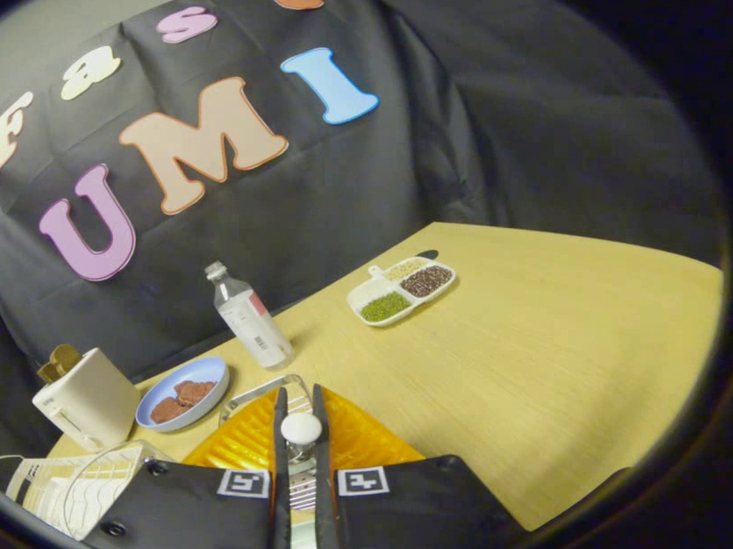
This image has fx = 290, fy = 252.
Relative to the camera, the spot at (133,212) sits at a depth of 563 mm.
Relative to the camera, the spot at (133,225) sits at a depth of 572 mm.
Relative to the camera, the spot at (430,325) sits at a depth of 364 mm.
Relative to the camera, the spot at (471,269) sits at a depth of 450 mm.
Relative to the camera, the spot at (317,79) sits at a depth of 615 mm.
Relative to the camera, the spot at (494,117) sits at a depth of 714 mm.
